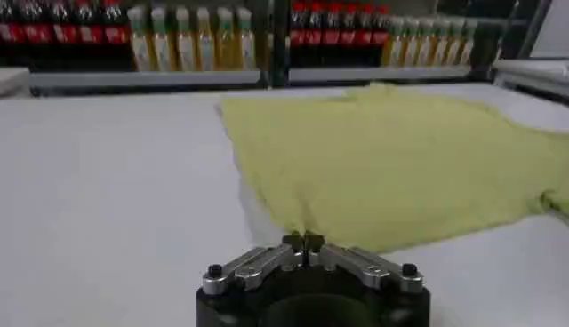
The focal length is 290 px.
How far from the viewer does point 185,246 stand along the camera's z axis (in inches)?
9.22

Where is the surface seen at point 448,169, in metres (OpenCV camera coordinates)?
(0.205, 0.003, 0.368)

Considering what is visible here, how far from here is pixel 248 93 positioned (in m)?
0.616

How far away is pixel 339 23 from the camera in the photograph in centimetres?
113.0

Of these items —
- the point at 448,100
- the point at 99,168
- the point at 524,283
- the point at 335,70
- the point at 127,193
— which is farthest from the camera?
the point at 335,70

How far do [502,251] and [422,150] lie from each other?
7.60 inches

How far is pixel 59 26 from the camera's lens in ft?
2.928

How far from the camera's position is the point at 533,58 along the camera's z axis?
214.9cm

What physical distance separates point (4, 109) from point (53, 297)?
450 millimetres

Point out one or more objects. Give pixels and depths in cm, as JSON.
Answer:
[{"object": "fabric", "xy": [400, 160], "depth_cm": 38.4}]

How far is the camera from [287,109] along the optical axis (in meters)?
0.532

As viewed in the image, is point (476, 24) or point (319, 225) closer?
point (319, 225)

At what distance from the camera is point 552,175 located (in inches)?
14.28

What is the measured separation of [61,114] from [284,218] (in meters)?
0.431

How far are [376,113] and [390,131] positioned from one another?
86 mm

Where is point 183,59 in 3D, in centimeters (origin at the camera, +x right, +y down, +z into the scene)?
(-35.9, -37.8, 103.0)

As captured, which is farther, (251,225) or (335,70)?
(335,70)

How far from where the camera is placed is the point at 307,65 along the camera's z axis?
1157 mm
